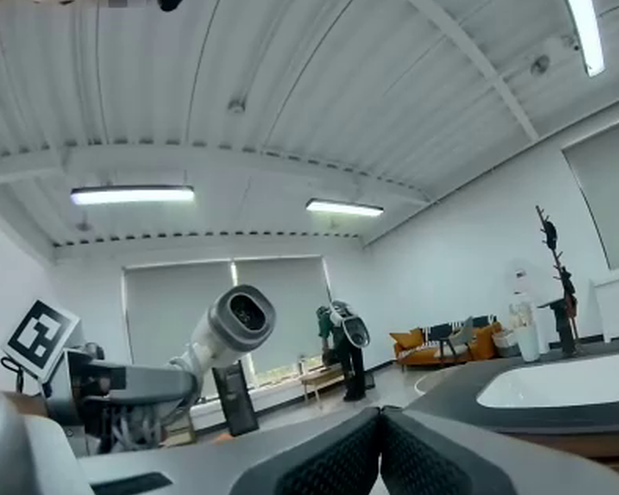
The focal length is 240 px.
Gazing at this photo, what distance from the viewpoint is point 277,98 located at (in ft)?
6.364

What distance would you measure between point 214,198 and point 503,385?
3345 mm

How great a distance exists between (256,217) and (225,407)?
264.8 centimetres

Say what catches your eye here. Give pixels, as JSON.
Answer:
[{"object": "small white barrel", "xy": [238, 321]}]

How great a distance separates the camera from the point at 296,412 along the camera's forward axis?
9.803ft

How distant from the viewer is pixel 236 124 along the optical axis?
2.146 metres

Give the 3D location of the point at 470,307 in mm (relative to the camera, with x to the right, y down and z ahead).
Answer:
(2436, 886, 2978)

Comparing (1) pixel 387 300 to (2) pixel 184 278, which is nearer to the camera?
(2) pixel 184 278

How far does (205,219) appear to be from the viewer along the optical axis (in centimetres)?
351.3

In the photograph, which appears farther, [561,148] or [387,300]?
[387,300]

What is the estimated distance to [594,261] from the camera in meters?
1.487

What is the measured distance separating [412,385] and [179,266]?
4.009 metres

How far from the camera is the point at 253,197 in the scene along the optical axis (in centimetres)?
325.3

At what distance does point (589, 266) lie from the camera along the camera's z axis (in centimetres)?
153.4

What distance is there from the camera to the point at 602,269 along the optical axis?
4.558 ft

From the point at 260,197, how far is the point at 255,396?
291.7cm

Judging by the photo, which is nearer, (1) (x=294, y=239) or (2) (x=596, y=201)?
(2) (x=596, y=201)

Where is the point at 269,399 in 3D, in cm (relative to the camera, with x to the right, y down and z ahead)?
(-75.4, 233.9, 338.3)
